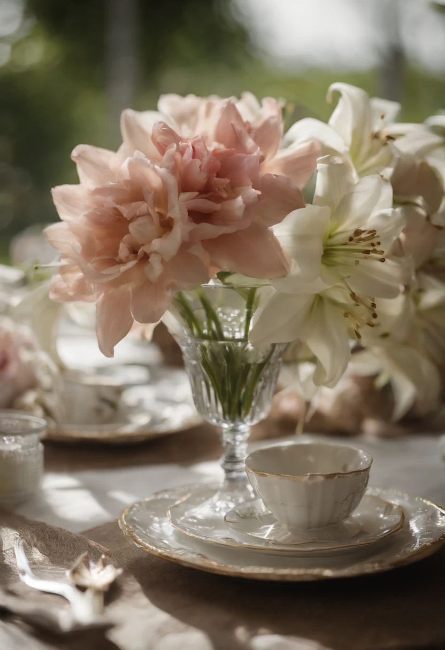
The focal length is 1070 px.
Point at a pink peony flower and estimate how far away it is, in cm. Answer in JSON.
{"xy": [164, 222], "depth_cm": 71.2}
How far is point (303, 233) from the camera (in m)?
0.737
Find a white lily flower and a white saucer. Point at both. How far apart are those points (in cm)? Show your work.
White lily flower: pixel (344, 235), depth: about 75.4 cm
White saucer: pixel (280, 538), depth: about 72.7 cm
Offset in the image plane: about 21.3 cm
Depth offset = 75.4 - 72.7 = 2.7 cm
Total distance = sqrt(offset in the image plane^2 + depth offset^2) = sqrt(21.3^2 + 2.7^2) = 21.5 cm
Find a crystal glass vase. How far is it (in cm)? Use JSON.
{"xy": [225, 374], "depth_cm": 81.1}
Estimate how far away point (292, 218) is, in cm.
73.4
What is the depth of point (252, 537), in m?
0.733
